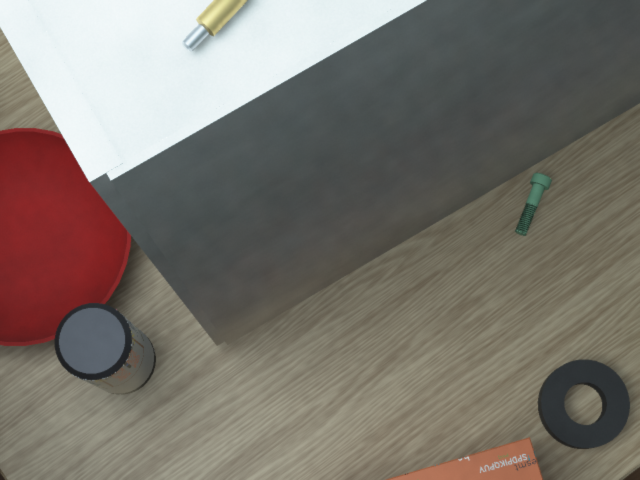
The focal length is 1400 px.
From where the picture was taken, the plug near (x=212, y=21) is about 53.5 cm away.
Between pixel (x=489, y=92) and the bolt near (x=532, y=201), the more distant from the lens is the bolt near (x=532, y=201).
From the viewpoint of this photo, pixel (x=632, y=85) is 101.1 cm away.
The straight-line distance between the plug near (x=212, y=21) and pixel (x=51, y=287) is 59.0 cm.
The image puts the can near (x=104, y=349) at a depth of 94.7 cm.
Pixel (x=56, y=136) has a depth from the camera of 107.3 cm.
